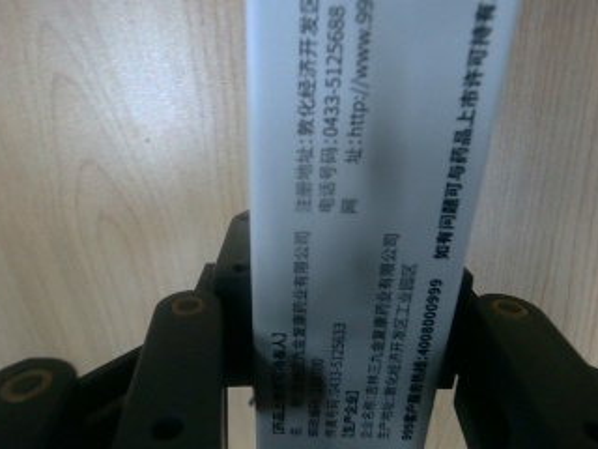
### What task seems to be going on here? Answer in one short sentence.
The gripper seems to be picking up or holding a white box with Chinese text printed on it.

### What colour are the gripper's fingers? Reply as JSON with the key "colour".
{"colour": "black"}

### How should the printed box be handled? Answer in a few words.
Grip its sides gently, without crushing it.

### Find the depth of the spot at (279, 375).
7.6 cm

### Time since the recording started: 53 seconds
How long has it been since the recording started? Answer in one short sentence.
It has been 53 seconds since the recording started.

